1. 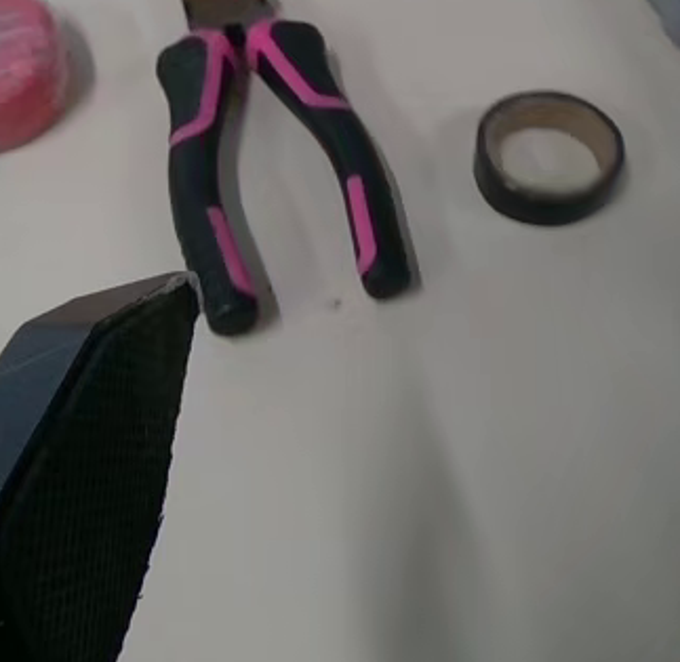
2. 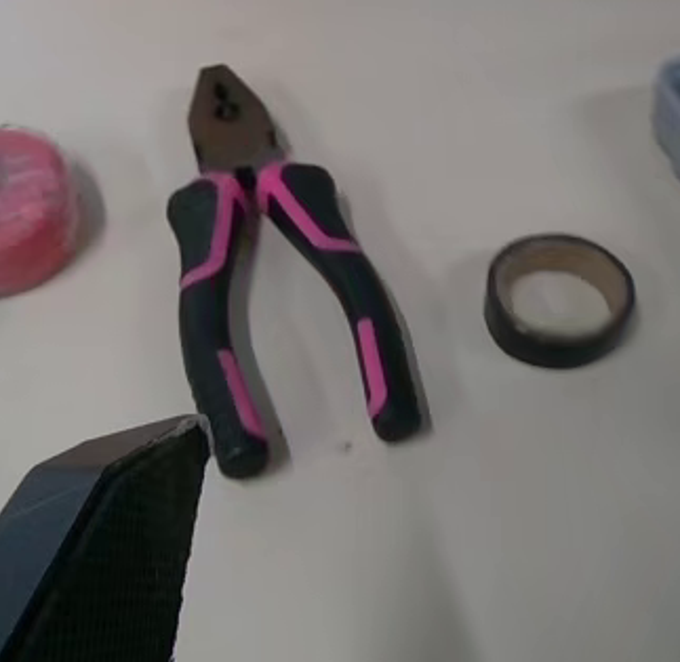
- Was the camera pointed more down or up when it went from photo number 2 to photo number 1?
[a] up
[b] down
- b
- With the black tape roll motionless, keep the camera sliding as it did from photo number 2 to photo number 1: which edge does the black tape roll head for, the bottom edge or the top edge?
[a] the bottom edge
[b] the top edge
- b
